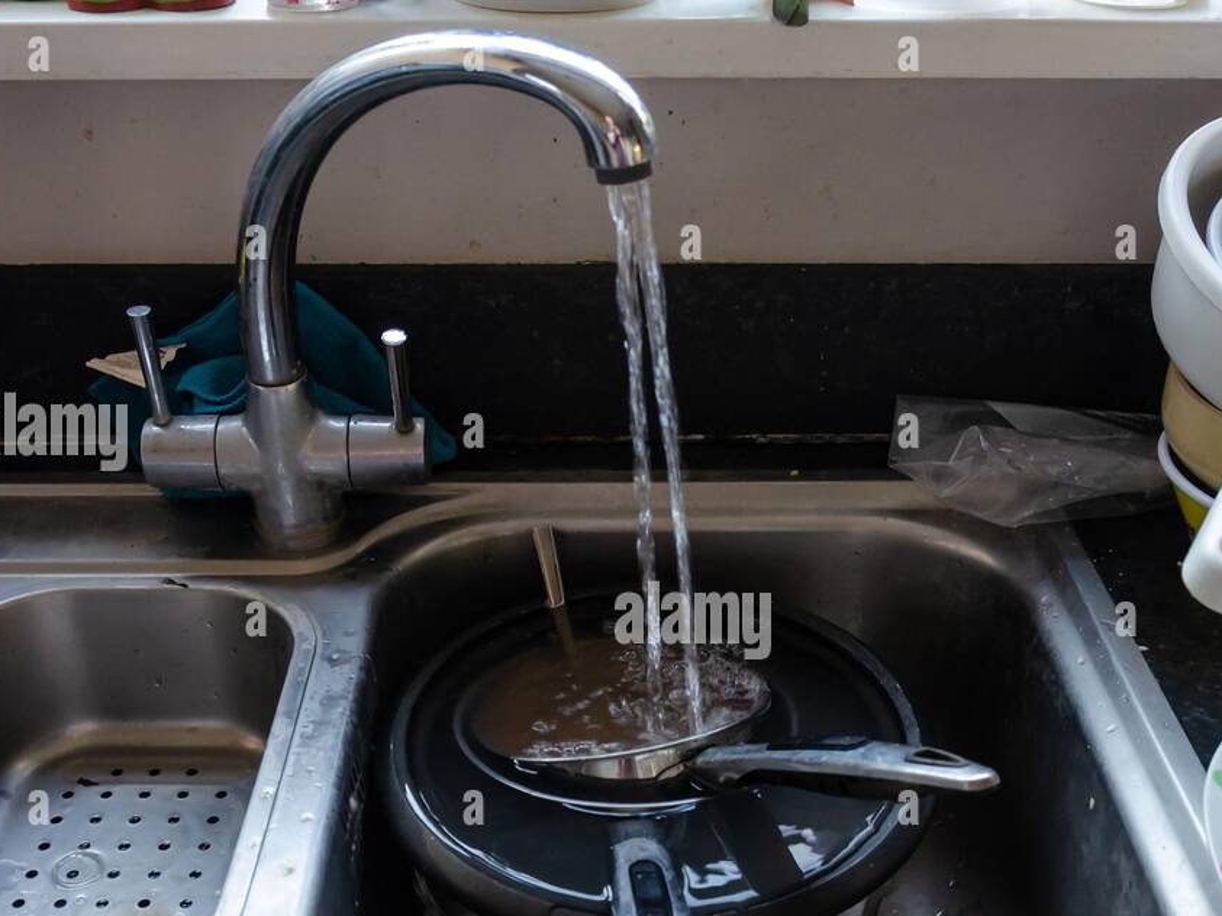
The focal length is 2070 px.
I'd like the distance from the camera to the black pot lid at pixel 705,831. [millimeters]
884mm

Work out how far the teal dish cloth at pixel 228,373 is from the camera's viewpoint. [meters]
1.02m

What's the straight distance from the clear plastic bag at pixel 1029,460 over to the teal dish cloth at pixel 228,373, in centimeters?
40cm

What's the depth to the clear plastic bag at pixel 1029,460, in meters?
1.05m

